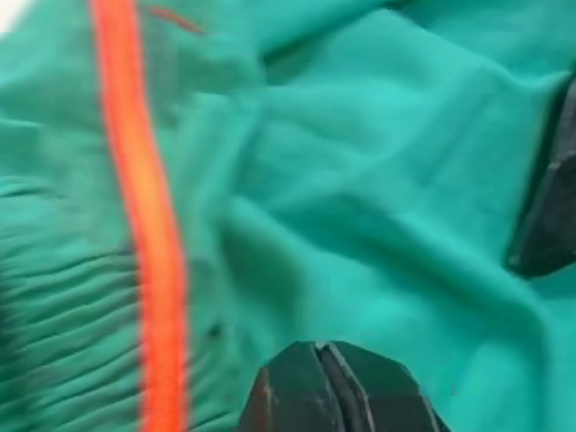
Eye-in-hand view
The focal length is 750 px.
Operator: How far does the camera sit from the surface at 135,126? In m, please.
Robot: about 0.121 m
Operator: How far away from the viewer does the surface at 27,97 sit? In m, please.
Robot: about 0.125 m
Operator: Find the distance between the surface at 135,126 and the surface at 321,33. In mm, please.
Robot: about 55 mm
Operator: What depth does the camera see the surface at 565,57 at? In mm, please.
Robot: about 146 mm
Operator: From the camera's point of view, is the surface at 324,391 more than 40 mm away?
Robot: yes
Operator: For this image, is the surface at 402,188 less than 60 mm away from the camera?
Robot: no
